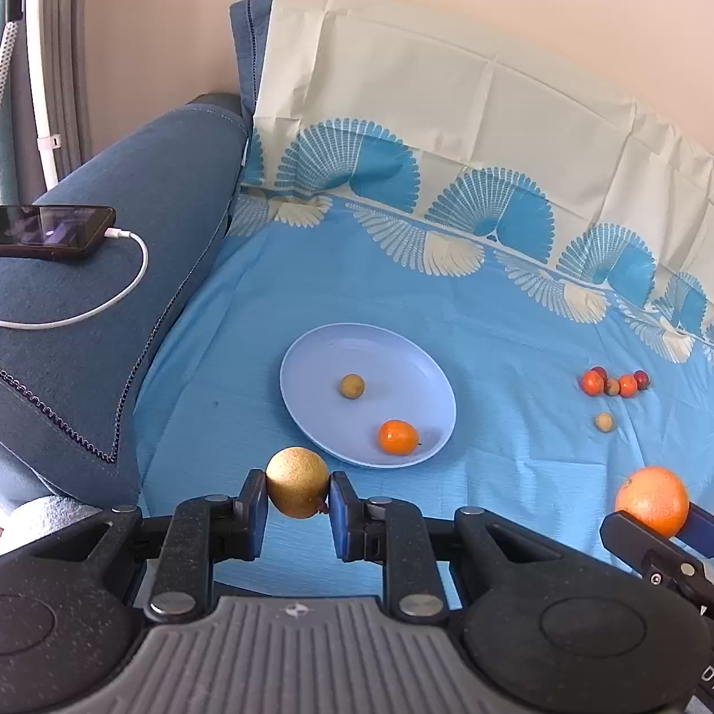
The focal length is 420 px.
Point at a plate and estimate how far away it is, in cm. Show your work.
Position in the image: (407, 387)
Edges: (284, 358), (450, 432)
Size in pixels = √((450 − 284)² + (432 − 358)²) = 182 px
Actual size ≈ 19.8 cm
Depth = focal length × actual size ÷ size in pixels = 420 × 19.8 ÷ 182 = 45.7 cm
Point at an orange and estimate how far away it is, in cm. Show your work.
Position in the image: (398, 436)
Edges: (378, 437), (418, 437)
Size in pixels = 418 − 378 = 40 px
Actual size ≈ 4.1 cm
Depth = focal length × actual size ÷ size in pixels = 420 × 4.1 ÷ 40 = 43.0 cm
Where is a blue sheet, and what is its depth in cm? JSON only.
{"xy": [527, 454], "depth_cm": 44.6}
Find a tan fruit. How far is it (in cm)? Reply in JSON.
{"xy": [297, 471], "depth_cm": 13.3}
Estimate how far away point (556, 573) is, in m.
0.061
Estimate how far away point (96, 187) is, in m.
0.389
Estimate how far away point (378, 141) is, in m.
0.643
